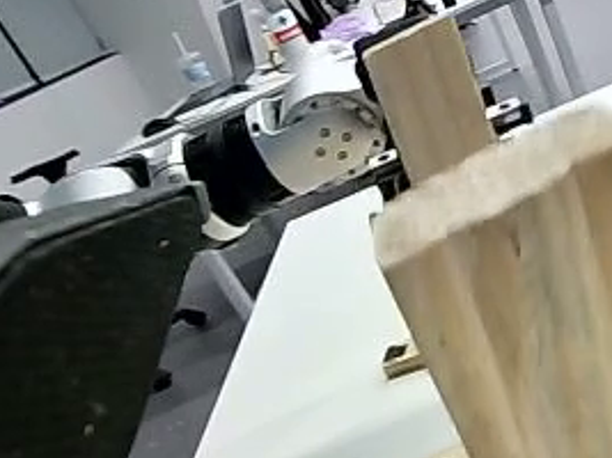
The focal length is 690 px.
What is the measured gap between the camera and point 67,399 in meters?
0.080

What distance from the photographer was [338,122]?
37.8 centimetres

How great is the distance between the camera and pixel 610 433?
0.339ft

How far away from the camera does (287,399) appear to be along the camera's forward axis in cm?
57.1

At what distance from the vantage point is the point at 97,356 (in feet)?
0.275

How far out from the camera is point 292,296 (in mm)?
732

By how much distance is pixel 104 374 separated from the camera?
0.085 m

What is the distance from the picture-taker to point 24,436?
2.92 inches
